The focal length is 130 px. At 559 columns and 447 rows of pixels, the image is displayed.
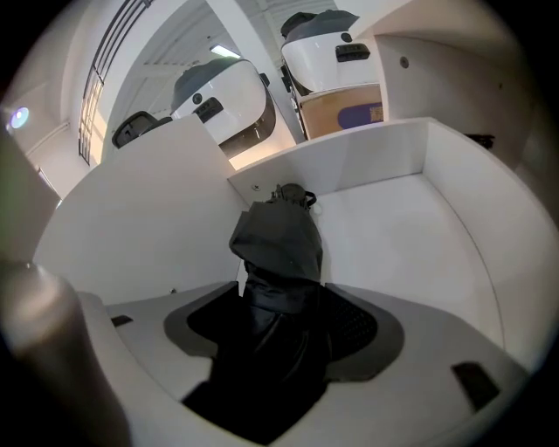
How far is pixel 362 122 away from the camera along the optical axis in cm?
31.4

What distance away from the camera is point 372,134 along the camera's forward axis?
0.409 feet

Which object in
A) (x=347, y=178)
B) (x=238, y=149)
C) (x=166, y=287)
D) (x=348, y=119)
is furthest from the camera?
(x=238, y=149)

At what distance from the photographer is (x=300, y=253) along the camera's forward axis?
0.09 metres

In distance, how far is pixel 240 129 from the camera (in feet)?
1.82

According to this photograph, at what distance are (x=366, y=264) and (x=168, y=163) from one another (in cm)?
23.5

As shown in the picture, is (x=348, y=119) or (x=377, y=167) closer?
(x=377, y=167)

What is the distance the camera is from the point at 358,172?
0.16m

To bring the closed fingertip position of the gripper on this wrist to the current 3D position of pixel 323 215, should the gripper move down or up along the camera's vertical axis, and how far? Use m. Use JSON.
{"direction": "up", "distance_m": 0.059}

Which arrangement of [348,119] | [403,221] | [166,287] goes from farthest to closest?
[348,119], [403,221], [166,287]

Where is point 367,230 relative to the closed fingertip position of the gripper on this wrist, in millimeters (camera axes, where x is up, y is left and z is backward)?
(41, -105, -29)

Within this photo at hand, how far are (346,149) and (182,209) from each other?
0.676 feet

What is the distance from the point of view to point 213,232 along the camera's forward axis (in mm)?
160

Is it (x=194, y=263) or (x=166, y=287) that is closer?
(x=166, y=287)

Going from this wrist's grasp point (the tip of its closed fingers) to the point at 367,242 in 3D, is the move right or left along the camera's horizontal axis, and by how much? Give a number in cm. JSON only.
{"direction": "right", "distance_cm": 10.1}

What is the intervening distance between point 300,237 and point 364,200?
0.395ft

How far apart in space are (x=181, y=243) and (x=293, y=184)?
156mm

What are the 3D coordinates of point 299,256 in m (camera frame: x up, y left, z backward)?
(-0.027, -0.013, -0.093)

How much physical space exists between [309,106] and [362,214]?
0.37 metres

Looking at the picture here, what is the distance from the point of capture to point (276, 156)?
0.16m

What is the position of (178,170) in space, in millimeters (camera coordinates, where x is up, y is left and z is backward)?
(56, 118, -123)

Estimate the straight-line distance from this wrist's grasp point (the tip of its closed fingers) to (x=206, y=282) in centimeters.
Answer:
9.1

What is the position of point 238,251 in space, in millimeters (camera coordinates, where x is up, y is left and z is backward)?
(-23, 30, -89)

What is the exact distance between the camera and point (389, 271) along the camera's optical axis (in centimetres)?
10.0

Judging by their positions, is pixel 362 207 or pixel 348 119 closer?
pixel 362 207

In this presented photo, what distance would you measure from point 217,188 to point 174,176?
6.3cm

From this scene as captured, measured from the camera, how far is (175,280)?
105 millimetres
